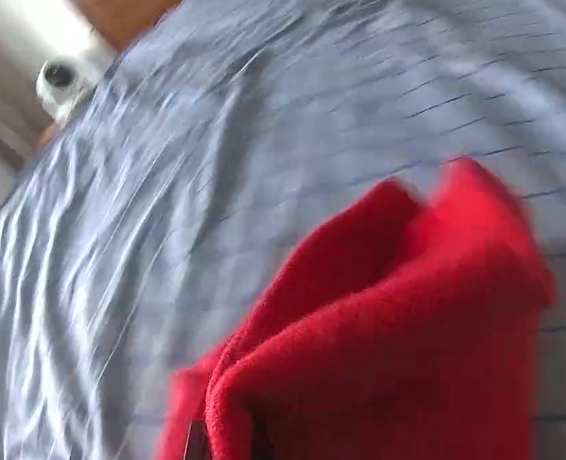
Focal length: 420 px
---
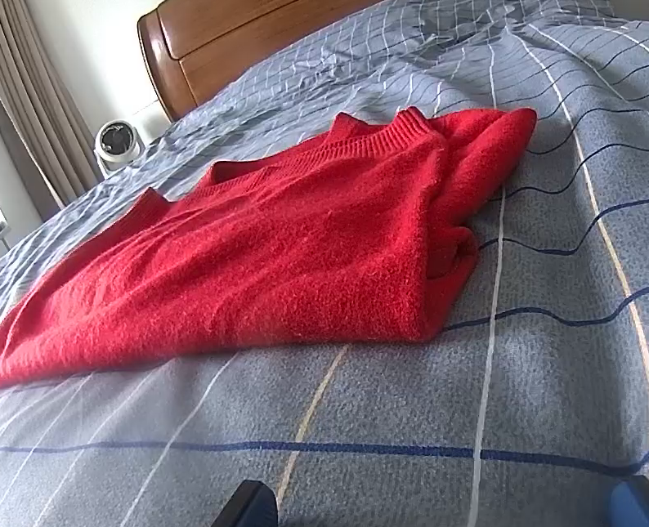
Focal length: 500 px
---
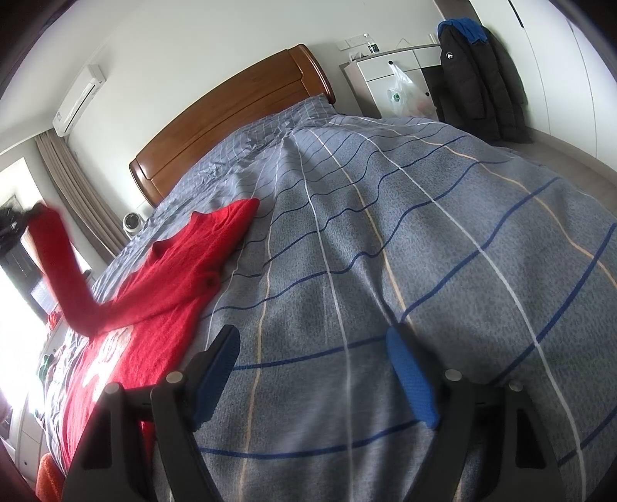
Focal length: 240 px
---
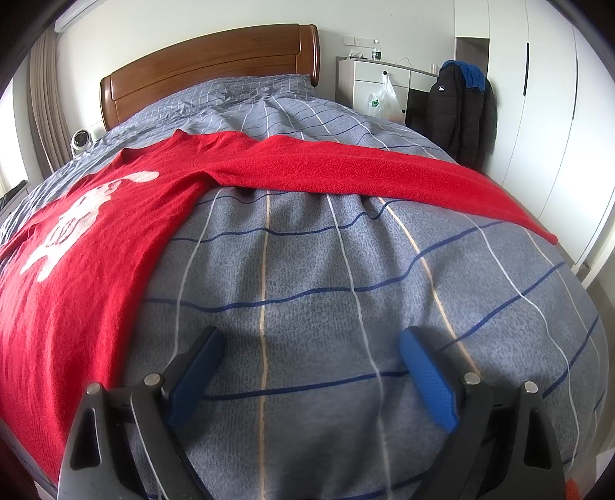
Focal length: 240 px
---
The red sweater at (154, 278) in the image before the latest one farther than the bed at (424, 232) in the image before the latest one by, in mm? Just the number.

110

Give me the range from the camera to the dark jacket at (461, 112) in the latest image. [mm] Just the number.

1101

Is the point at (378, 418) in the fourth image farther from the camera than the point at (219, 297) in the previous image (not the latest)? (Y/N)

N.

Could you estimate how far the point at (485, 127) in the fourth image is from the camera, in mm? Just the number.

1133

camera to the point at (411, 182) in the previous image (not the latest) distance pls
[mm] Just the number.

153

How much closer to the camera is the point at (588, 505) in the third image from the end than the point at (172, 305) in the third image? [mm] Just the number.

114

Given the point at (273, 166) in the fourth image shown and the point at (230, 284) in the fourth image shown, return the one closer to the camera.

point at (230, 284) in the fourth image shown

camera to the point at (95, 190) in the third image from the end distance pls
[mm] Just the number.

1208

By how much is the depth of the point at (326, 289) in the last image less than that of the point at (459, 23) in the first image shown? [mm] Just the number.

384

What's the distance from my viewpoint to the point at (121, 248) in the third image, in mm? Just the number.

1868

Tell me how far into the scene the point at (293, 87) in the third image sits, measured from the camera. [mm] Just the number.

1295

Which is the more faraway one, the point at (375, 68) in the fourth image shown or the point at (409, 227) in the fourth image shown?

point at (375, 68) in the fourth image shown

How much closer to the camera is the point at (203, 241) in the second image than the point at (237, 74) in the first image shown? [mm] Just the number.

451

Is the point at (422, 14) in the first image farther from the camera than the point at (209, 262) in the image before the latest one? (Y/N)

Y.

